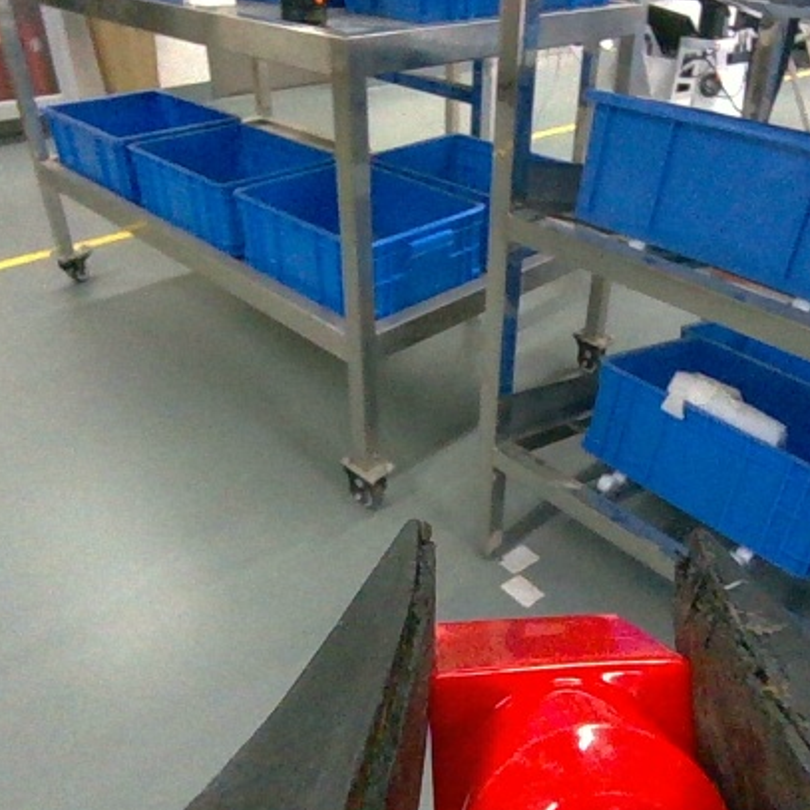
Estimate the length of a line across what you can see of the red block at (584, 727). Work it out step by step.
True size: about 2.3 cm
Opposite edges: (428, 727), (693, 727)
Size in pixels = 693 - 428 = 265 px
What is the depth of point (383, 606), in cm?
8.3
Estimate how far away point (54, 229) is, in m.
2.425
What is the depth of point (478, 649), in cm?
7.6
